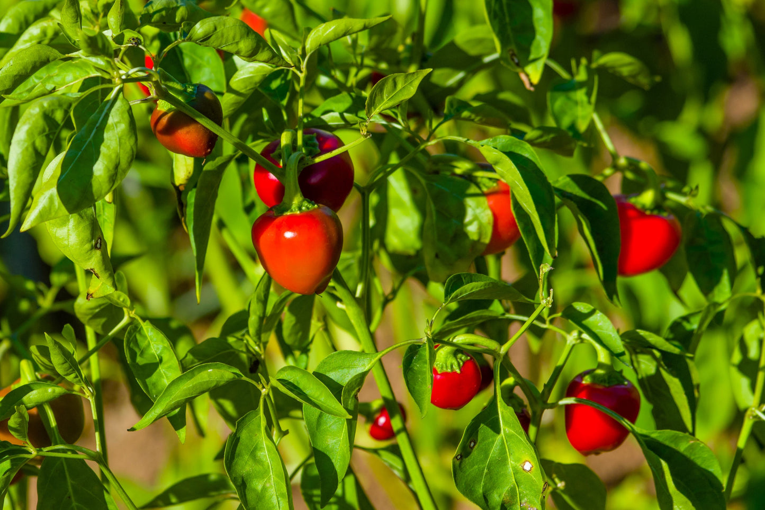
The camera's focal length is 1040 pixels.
How much distance separates the camera from the ripe red chili pepper @ (312,176) (cm)? No need to be exact.
35
Check whether the glossy green leaf @ (335,427) lies at a greater depth than the plant stem @ (94,376).
No
which is deeper point (205,128) or the green calyx @ (605,377)
green calyx @ (605,377)
What's the camera's distance to point (652,236) (cm)? No need to be exact.
45
From the camera, how far is point (600,235) (cm)? No need to be exact.
38
Point (106,126) is how far from the plant stem @ (94,376) (cm)? No need to be exact.
15
How far is point (106,126) from me, looking through this camera (cm)? No need to be exact.
29
Using depth, how far is the green calyx @ (605,377) from the ripe red chili pepper @ (312,176) (cm)? No need to be exact.
14
